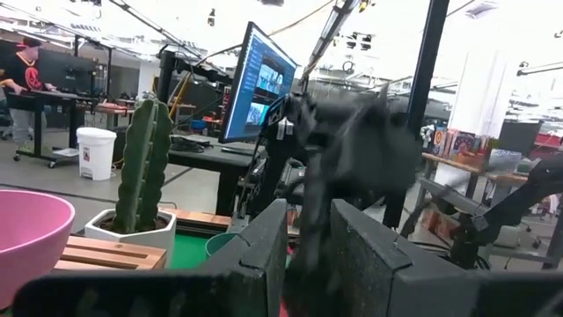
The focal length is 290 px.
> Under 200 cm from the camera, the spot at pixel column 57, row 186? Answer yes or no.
no
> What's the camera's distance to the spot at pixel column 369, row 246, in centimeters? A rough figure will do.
It's 7 cm away.
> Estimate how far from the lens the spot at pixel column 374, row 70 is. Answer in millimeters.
I'd estimate 5103 mm.
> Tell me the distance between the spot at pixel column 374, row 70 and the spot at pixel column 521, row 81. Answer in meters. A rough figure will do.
About 2.19 m.
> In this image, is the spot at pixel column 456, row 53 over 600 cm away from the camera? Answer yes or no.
no
